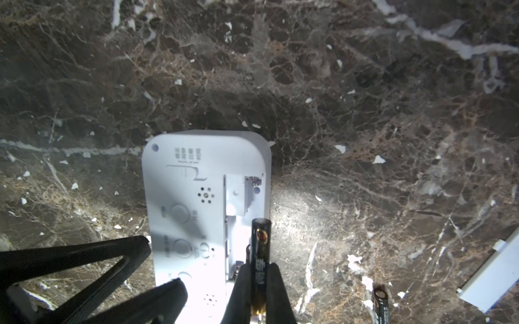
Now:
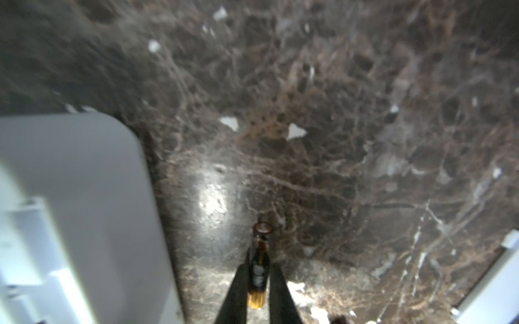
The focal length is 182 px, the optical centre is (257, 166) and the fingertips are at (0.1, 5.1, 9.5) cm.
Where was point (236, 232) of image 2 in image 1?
[325, 215]
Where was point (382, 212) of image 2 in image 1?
[421, 216]
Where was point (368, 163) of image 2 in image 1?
[418, 185]
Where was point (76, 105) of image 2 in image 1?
[248, 122]
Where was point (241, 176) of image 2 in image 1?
[338, 180]
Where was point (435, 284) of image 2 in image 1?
[448, 269]
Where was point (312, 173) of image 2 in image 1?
[383, 185]
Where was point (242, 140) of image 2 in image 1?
[345, 159]
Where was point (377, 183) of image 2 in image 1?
[421, 197]
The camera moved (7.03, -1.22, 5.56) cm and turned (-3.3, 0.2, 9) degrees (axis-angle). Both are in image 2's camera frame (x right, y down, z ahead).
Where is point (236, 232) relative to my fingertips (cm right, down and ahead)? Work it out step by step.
Same point in image 1: (325, 215)
Lens distortion: small
Without the rotation = (325, 215) rotated by (3.3, -0.2, -9) degrees = (329, 193)
Disparity in x = 329 − 236 = 93 px
Pixels from centre = 329 − 257 = 72 px
Depth = (focal length × move right − pixels from centre × move ahead) ÷ disparity = (182 × 7.03 − 72 × 5.56) ÷ 93 = (1279.46 − 400.32) ÷ 93 = 879.14 ÷ 93 = 9.5 cm
Right of the camera ≈ -1.1 cm
Down from the camera ≈ 3.2 cm
From the fingertips = (right, down, depth) − fingertips = (-1.1, 3.2, 9.5) − (0.1, 5.1, 9.5) = (-1.2, -1.9, 0.0) cm
Would closing now pinch that exact spot? maybe
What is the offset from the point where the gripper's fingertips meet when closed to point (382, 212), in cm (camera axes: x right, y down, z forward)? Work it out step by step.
Same point in image 1: (421, 216)
Lens distortion: small
Without the rotation = (421, 216) rotated by (3.3, -0.2, -9) degrees = (423, 179)
Disparity in x = 423 − 382 = 41 px
Pixels from centre = 423 − 257 = 166 px
Depth = (focal length × move right − pixels from centre × move ahead) ÷ disparity = (182 × 7.03 − 166 × 5.56) ÷ 41 = (1279.46 − 922.96) ÷ 41 = 356.5 ÷ 41 = 8.7 cm
Right of the camera = (x − centre x) × depth ÷ focal length = (382 − 257) × 8.7 ÷ 182 = 6.0 cm
Down from the camera = (y − centre y) × depth ÷ focal length = (212 − 166) × 8.7 ÷ 182 = 2.2 cm
From the fingertips = (right, down, depth) − fingertips = (6.0, 2.2, 8.7) − (0.1, 5.1, 9.5) = (5.9, -2.9, -0.8) cm
Would closing now pinch that exact spot? no
